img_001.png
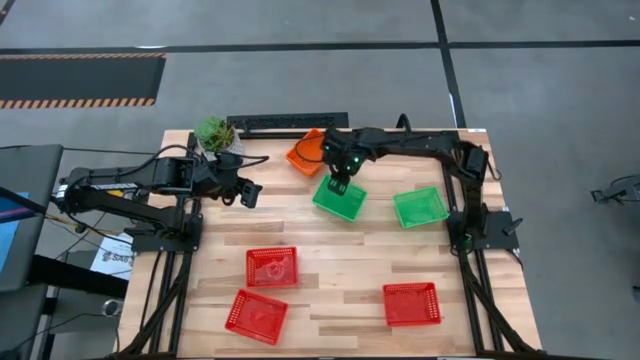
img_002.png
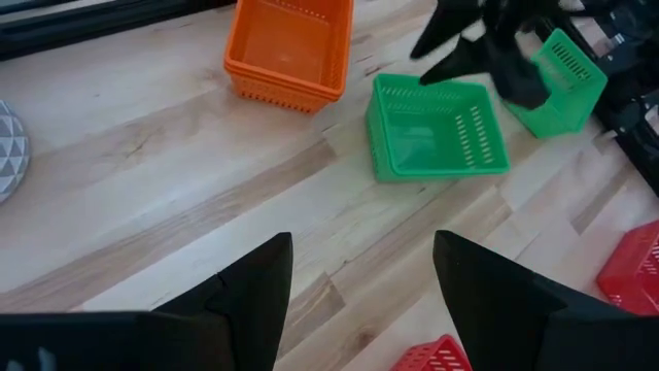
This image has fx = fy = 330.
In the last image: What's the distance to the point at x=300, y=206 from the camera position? 13.6 in.
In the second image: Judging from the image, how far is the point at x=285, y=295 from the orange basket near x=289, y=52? 13.8 in.
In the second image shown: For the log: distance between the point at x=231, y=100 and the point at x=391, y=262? 9.6 in.
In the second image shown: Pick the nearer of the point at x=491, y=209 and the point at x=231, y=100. The point at x=231, y=100.
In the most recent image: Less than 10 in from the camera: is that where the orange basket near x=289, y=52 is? No.
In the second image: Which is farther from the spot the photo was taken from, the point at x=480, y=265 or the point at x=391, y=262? The point at x=391, y=262.
